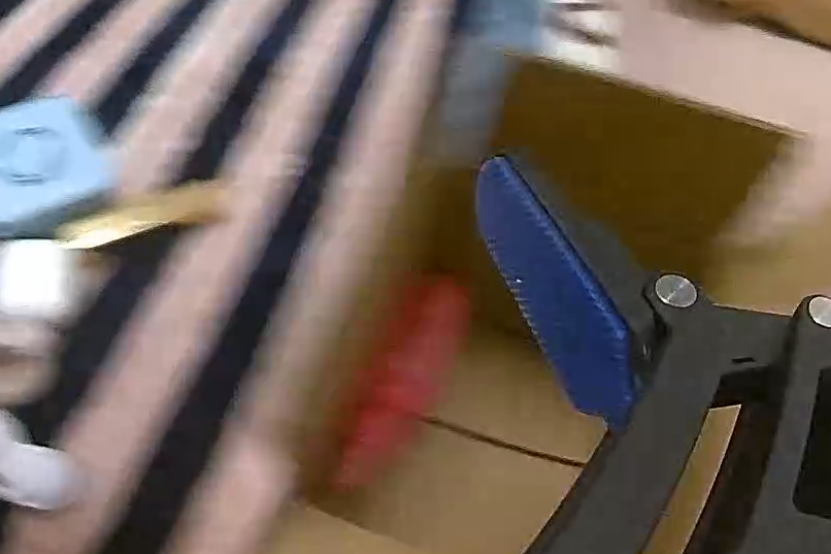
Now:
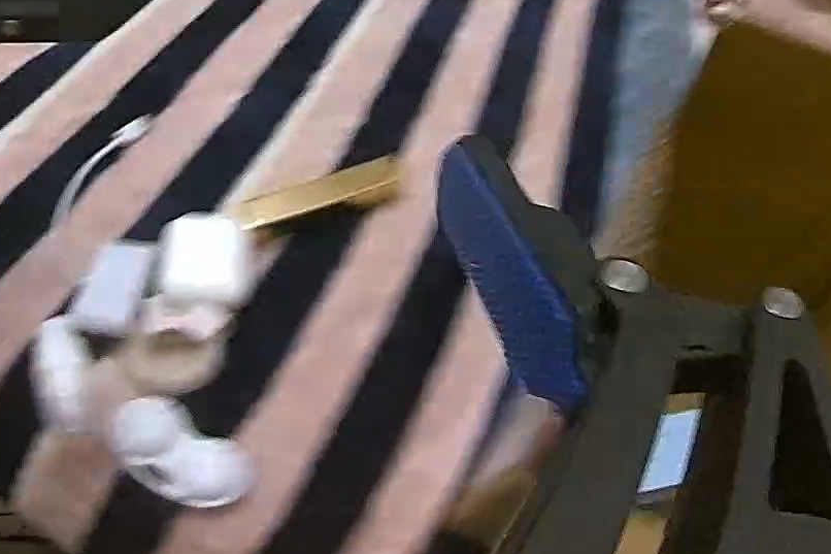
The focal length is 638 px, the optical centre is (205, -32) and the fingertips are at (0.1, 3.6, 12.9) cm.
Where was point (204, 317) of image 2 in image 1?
[32, 334]
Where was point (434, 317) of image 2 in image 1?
[246, 334]
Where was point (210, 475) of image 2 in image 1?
[42, 480]
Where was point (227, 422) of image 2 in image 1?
[56, 431]
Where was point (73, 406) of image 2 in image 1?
out of view
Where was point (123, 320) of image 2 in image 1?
out of view
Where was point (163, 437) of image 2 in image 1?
out of view
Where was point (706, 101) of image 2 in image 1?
[514, 125]
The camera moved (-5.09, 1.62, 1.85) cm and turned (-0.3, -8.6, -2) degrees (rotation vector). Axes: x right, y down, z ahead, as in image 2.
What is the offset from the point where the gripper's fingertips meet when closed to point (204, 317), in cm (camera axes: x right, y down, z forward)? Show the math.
In image 1: (32, 334)
Lens distortion: too large to triangulate
Depth by eye ≈ 25.2 cm
Right of the camera ≈ 0.0 cm
Down from the camera ≈ 15.5 cm
Offset = (right, down, depth) - fingertips = (0.0, 15.5, 25.2) - (0.1, 3.6, 12.9) = (-0.1, 11.9, 12.3) cm
Is that point where the fingertips would close? no
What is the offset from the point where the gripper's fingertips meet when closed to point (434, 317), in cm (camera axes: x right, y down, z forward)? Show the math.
In image 1: (246, 334)
Lens distortion: too large to triangulate
Depth by eye ≈ 25.6 cm
Right of the camera ≈ 10.9 cm
Down from the camera ≈ 16.6 cm
Offset = (right, down, depth) - fingertips = (10.9, 16.6, 25.6) - (0.1, 3.6, 12.9) = (10.8, 13.0, 12.7) cm
Is that point where the fingertips would close? no
